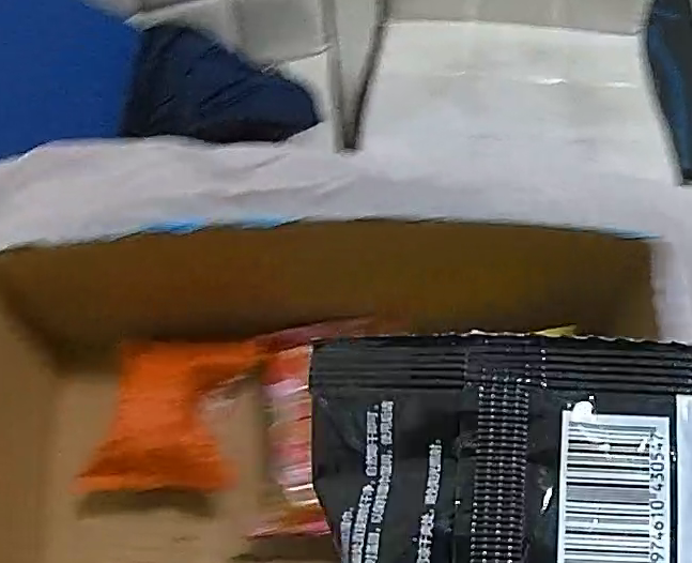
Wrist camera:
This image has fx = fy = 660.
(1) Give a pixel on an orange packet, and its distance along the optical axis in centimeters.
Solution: column 162, row 427, 29 cm
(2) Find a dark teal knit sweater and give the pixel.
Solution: No dark teal knit sweater in view, so I can't say.
